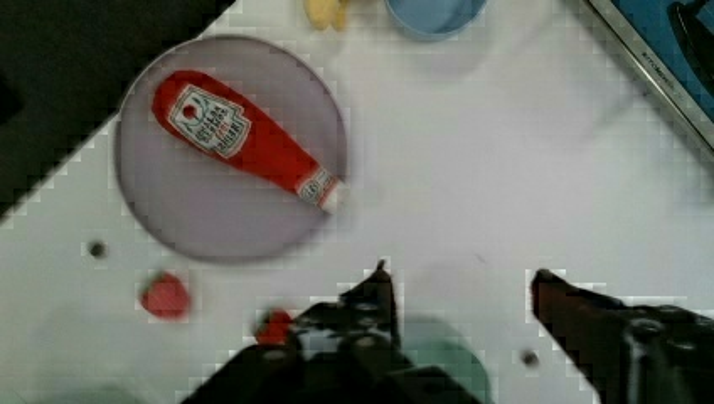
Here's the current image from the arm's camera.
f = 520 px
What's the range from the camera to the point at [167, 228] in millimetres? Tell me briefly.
In this image, the depth of the point at [167, 228] is roughly 590 mm.
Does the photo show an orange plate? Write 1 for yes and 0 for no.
0
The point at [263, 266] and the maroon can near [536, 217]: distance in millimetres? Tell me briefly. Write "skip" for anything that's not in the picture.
skip
